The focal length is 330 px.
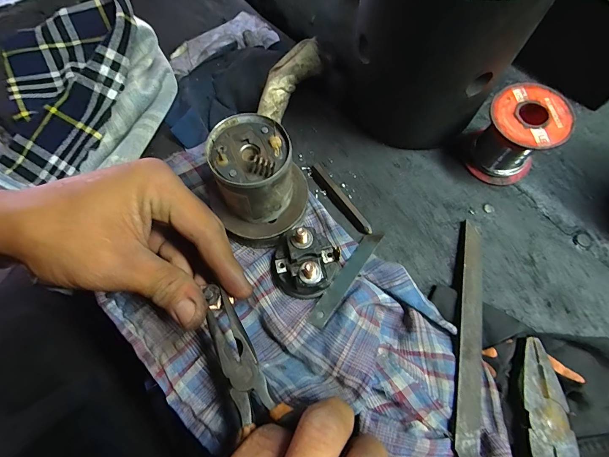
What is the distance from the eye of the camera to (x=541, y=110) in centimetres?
22.4

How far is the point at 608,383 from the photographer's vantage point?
0.196 metres

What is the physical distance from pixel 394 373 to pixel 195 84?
293mm

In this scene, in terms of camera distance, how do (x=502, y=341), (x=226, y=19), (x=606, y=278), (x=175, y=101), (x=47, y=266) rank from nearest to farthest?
(x=47, y=266) < (x=502, y=341) < (x=606, y=278) < (x=175, y=101) < (x=226, y=19)

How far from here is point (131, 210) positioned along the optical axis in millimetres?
180

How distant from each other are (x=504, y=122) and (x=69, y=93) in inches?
13.28

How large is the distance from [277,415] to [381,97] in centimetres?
22.2

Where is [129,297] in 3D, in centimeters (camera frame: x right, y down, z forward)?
(-12.0, 4.7, 22.4)

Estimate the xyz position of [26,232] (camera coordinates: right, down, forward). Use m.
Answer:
(-0.142, 0.002, 0.167)

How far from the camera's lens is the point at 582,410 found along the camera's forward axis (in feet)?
0.640

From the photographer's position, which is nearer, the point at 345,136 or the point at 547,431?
the point at 547,431

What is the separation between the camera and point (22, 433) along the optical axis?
33.0 centimetres

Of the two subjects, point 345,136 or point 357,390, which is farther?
point 345,136

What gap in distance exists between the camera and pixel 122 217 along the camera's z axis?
0.586 feet

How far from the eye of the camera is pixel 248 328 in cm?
21.9

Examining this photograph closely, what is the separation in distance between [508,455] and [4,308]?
1.818 ft

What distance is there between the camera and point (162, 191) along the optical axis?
186 mm

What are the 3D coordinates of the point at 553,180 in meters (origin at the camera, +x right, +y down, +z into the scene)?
(0.201, -0.039, 0.263)

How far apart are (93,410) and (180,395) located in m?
0.257

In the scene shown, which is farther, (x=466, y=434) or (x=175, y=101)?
(x=175, y=101)

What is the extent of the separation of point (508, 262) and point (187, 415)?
0.791ft

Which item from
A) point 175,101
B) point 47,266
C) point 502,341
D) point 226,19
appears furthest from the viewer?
point 226,19

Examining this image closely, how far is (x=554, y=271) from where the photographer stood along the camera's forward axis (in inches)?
9.29
